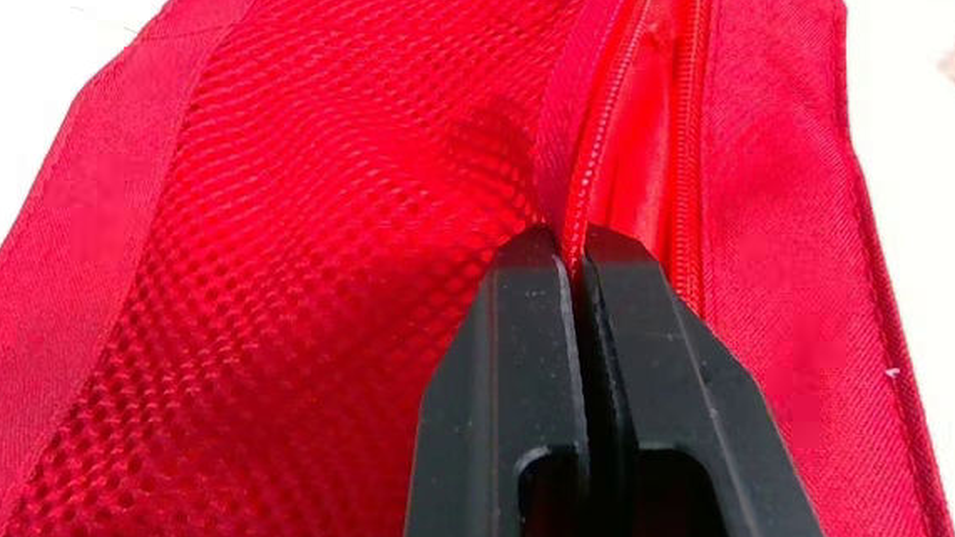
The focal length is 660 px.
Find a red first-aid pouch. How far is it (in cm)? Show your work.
Location: (477, 12)
Edge pixels: (35, 180), (862, 180)
Size in the image = 862 - 35 = 827 px
Actual size: about 17.0 cm
Depth = focal length * actual size / size in the image = 660 * 17.0 / 827 = 13.6 cm
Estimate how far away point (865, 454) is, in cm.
10.1
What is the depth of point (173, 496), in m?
0.094
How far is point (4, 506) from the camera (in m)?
0.097
